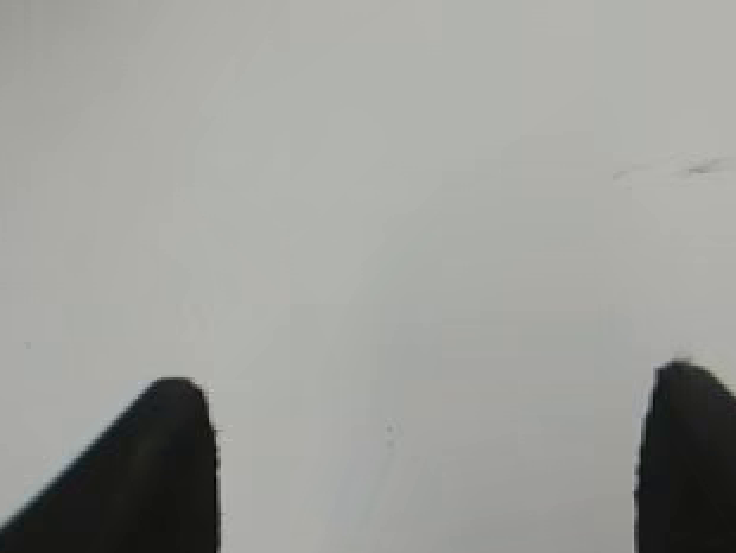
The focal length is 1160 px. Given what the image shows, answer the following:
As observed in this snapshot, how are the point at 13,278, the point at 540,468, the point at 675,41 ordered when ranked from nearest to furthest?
the point at 540,468 < the point at 13,278 < the point at 675,41

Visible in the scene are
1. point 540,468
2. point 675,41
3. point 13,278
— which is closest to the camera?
point 540,468

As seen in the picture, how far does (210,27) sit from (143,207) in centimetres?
8.0

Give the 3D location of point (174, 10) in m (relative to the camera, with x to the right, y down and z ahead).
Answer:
(-0.071, -0.098, 0.431)

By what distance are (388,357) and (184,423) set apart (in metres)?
0.26

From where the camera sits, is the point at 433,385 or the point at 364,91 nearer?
the point at 433,385

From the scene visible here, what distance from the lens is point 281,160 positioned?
0.40 metres

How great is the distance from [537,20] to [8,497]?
24.2cm

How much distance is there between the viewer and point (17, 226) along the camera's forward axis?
0.39 metres

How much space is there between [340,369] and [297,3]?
150 mm

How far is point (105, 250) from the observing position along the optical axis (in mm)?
380

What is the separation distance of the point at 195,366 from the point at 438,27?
15.6 centimetres

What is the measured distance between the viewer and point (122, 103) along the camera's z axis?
16.14 inches

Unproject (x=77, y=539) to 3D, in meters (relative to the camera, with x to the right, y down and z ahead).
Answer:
(-0.021, 0.019, 0.088)

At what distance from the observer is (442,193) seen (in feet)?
1.27

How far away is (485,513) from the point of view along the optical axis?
1.094ft

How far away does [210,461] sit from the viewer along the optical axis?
0.12 meters

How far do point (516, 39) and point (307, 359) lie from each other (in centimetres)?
14.7

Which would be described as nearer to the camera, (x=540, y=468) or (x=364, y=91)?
(x=540, y=468)

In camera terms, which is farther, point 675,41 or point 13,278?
point 675,41

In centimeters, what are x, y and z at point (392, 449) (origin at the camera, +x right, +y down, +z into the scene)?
(0.7, 5.1, 34.4)

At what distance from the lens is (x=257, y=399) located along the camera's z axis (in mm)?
353

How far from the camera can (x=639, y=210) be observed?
1.254ft
